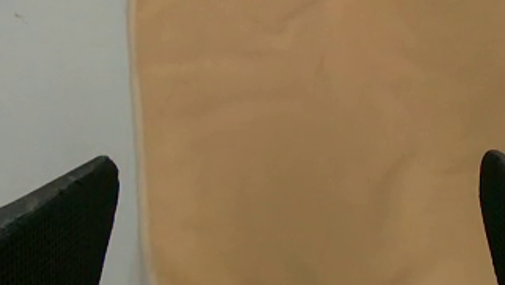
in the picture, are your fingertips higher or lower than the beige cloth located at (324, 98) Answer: lower
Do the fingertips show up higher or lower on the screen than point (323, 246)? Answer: higher
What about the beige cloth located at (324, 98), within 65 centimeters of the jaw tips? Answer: yep
